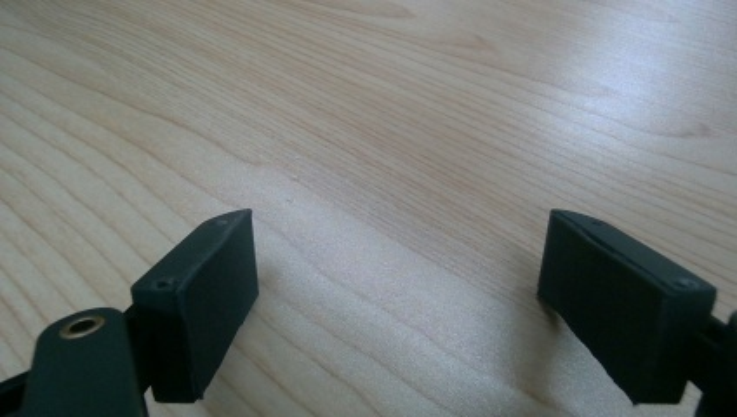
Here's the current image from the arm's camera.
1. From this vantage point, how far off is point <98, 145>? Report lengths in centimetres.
12.5
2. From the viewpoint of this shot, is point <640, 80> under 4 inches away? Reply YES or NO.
NO
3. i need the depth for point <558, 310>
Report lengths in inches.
3.5
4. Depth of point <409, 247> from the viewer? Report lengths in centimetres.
10.7
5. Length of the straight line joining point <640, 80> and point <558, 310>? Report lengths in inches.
4.1
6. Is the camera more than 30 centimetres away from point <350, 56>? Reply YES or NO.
NO
